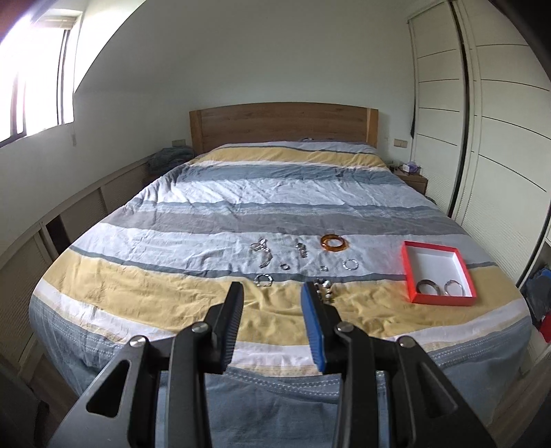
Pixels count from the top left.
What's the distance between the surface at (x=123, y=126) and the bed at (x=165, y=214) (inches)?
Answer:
53.2 inches
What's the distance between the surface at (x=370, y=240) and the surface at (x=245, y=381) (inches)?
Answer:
20.8 inches
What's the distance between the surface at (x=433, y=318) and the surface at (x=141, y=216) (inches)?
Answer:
41.6 inches
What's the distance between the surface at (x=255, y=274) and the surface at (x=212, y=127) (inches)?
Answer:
72.2 inches
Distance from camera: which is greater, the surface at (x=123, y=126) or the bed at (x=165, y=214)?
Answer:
the surface at (x=123, y=126)
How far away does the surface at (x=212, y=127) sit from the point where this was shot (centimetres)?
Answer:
184.1 centimetres
